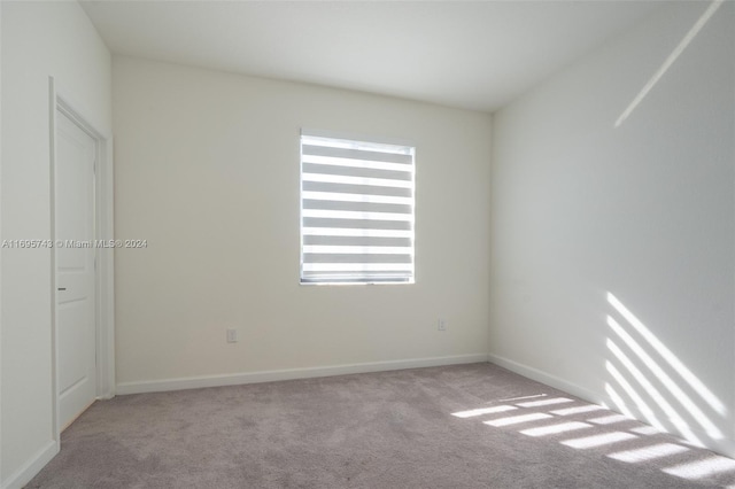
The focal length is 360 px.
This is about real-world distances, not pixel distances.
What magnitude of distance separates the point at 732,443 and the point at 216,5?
4089 millimetres

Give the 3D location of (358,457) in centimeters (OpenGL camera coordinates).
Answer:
(-5, -119, -204)

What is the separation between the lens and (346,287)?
3572 millimetres

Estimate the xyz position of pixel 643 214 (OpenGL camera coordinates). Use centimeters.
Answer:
(191, 21, -253)

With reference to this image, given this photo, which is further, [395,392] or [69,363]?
[395,392]

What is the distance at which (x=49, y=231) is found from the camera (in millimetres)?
2029

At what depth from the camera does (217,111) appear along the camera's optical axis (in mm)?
3215

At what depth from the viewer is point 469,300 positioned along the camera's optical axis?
404cm

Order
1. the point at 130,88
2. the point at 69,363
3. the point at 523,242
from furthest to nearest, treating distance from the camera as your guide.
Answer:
1. the point at 523,242
2. the point at 130,88
3. the point at 69,363

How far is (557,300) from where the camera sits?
10.6ft

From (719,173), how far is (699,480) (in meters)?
1.67

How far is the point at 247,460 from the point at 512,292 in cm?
289

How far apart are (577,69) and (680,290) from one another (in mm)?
1926

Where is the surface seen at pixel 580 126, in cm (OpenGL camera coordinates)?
(177, 98, -303)

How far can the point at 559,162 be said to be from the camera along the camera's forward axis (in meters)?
3.23

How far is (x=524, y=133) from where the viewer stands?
366 cm

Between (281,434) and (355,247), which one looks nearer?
(281,434)

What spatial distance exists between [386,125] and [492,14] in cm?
146

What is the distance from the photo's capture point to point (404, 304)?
3785mm

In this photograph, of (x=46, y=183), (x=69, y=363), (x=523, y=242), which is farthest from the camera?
(x=523, y=242)

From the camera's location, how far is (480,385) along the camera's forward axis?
3.28m

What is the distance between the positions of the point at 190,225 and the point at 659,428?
3801 mm
